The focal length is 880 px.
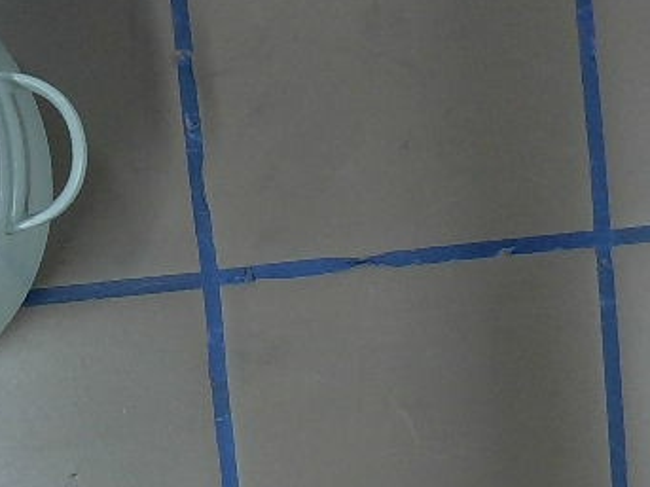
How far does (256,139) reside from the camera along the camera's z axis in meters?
0.52

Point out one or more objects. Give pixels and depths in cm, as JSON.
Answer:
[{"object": "pot", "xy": [12, 266], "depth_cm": 40.8}]

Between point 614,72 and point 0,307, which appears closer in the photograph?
point 0,307

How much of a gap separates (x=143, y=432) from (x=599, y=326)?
28.2 centimetres

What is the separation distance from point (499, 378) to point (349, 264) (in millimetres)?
114

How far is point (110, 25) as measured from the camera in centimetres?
50.7

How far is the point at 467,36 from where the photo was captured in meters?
0.53

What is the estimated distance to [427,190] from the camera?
53.0cm

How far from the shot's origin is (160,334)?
0.51 meters

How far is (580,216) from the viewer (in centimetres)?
54.1

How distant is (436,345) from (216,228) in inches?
5.88

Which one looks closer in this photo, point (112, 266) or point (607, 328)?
point (112, 266)

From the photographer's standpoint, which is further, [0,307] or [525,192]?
[525,192]

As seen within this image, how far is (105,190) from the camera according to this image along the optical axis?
509mm

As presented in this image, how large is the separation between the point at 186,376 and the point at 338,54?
210 millimetres

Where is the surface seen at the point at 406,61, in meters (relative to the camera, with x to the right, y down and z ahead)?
(0.047, -0.107, 0.527)

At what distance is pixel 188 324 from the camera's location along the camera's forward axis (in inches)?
20.29

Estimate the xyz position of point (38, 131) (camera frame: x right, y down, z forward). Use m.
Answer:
(-0.136, -0.054, 0.410)
